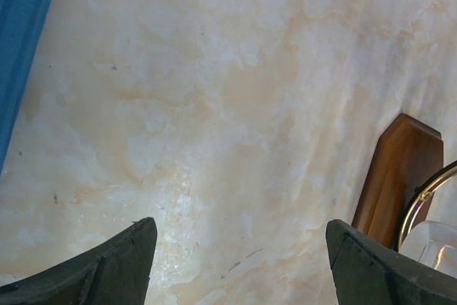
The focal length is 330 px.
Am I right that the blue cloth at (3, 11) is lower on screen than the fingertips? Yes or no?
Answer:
No.
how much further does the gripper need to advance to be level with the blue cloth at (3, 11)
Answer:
3.3in.
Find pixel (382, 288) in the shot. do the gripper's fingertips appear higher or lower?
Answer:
Higher.
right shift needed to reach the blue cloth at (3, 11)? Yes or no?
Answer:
No.
